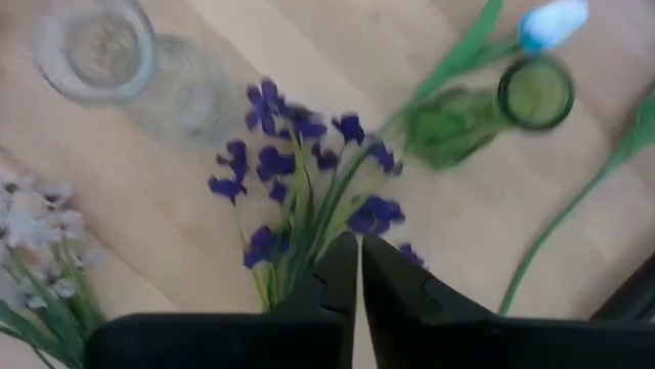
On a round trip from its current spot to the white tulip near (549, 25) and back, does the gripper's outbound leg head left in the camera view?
no

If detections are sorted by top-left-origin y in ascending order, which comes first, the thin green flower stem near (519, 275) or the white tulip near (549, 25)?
the white tulip

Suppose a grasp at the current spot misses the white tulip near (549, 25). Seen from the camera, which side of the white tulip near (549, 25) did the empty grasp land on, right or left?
left

